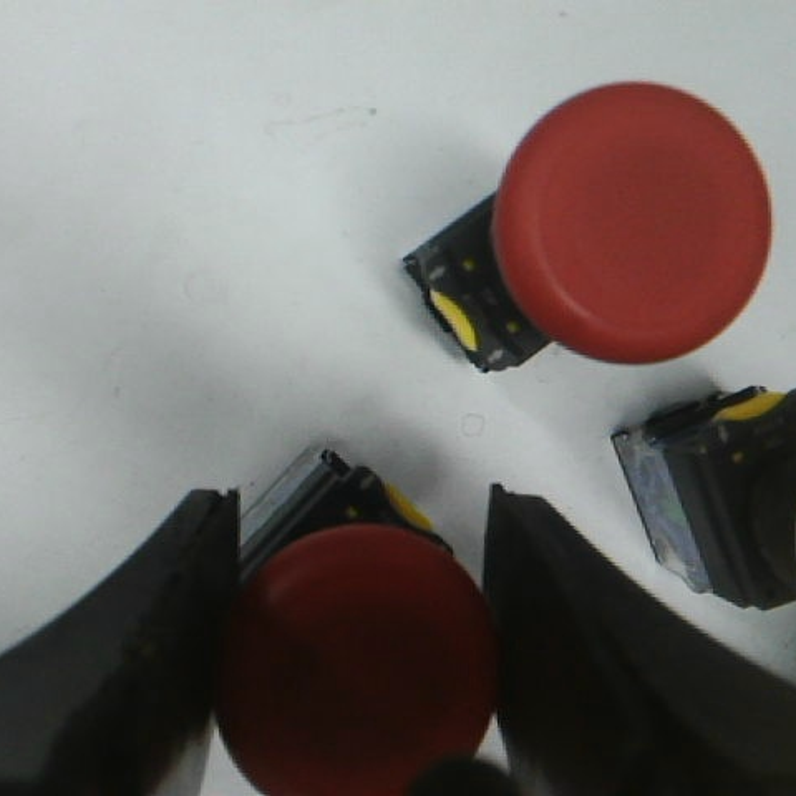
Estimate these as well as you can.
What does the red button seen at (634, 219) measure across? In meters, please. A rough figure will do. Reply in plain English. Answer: The width across the red button seen at (634, 219) works out to 0.04 m.
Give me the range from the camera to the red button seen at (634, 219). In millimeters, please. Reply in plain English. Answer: The red button seen at (634, 219) appears at a camera distance of 108 mm.
